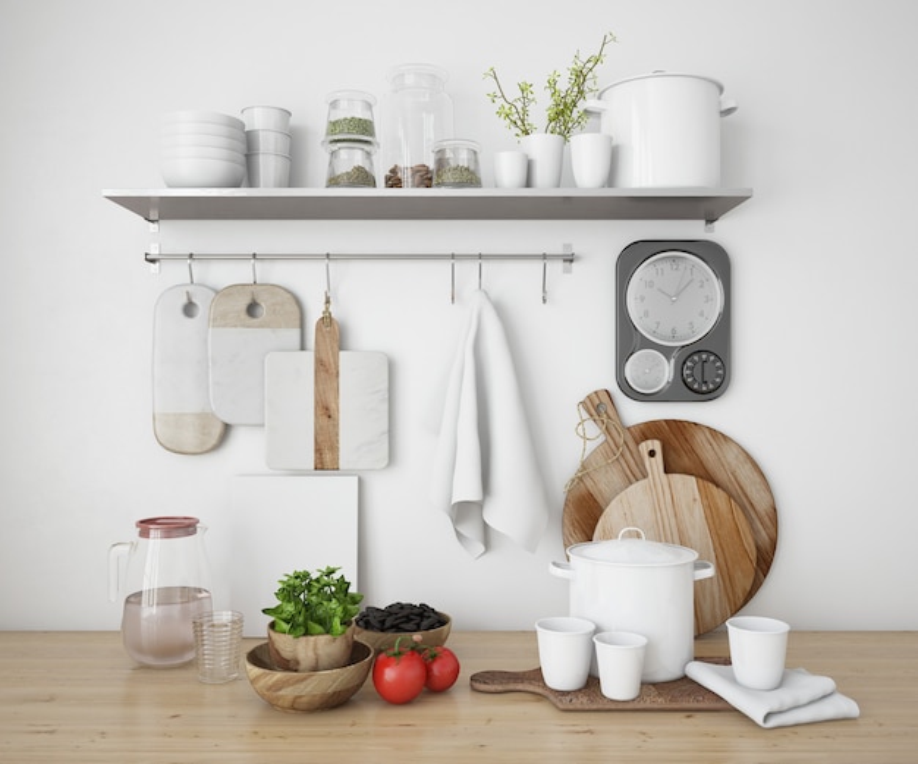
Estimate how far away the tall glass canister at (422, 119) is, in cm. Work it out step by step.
Edges: (422, 64), (416, 188)
Physical span ~ 22.2 cm
Span in pixels = sqrt((422 - 416)**2 + (188 - 64)**2) = 124 px
Focal length ~ 900 px
Depth = focal length * physical span / span in pixels = 900 * 22.2 / 124 = 161.1 cm
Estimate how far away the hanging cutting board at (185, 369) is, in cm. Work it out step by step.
Edges: (177, 284), (191, 455)
Physical span ~ 31.9 cm
Span in pixels = sqrt((191 - 177)**2 + (455 - 284)**2) = 172 px
Depth = focal length * physical span / span in pixels = 900 * 31.9 / 172 = 166.9 cm
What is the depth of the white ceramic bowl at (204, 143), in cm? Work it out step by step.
Edges: (162, 139), (246, 145)
Physical span ~ 14.1 cm
Span in pixels = sqrt((246 - 162)**2 + (145 - 139)**2) = 84 px
Depth = focal length * physical span / span in pixels = 900 * 14.1 / 84 = 151.1 cm
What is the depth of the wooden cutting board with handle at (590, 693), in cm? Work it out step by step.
Edges: (470, 686), (726, 701)
Physical span ~ 37.0 cm
Span in pixels = sqrt((726 - 470)**2 + (701 - 686)**2) = 256 px
Depth = focal length * physical span / span in pixels = 900 * 37.0 / 256 = 130.1 cm
